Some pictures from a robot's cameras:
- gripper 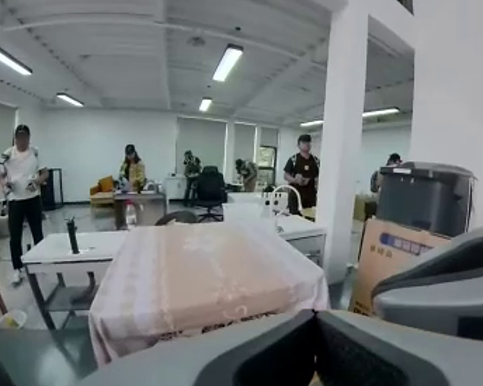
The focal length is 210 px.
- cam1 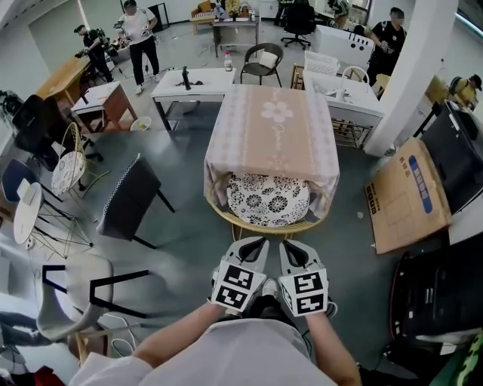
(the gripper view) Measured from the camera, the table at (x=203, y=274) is 0.60 m away.
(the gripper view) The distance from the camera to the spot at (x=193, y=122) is 5.41 m.
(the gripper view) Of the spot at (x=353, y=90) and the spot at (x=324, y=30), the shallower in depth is the spot at (x=353, y=90).
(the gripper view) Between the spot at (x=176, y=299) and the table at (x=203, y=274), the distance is 0.13 m.
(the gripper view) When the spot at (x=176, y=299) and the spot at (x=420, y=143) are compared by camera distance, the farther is the spot at (x=420, y=143).
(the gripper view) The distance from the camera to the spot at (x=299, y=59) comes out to 2.67 m.
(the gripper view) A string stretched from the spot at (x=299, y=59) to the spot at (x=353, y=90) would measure 1.73 m.
